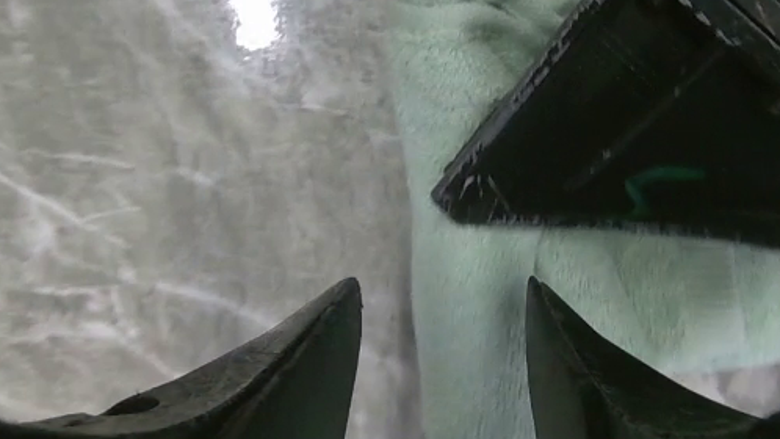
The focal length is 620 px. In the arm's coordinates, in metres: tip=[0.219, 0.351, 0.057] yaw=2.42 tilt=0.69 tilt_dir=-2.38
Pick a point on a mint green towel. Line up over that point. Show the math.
Mint green towel: at (685, 303)
Where the gripper would land: (438, 274)
Error right in the image ≈ 0.077 m
Error up in the image ≈ -0.015 m
Image right, in the arm's axes = (cos(yaw), sin(yaw)) = (cos(2.42), sin(2.42)) = (-0.751, 0.661)
Image up, in the arm's axes = (-sin(yaw), cos(yaw)) = (-0.661, -0.751)
Move = error right · image right + error up · image up = 0.077 · (-0.751, 0.661) + (-0.015) · (-0.661, -0.751) = (-0.048, 0.062) m
New position = tip + move = (0.219, 0.351) + (-0.048, 0.062) = (0.171, 0.413) m
Distance to move = √((-0.048)² + 0.062²) = 0.078 m
Lined up to begin with (within 0.02 m)? 0.078 ≥ 0.02, so no
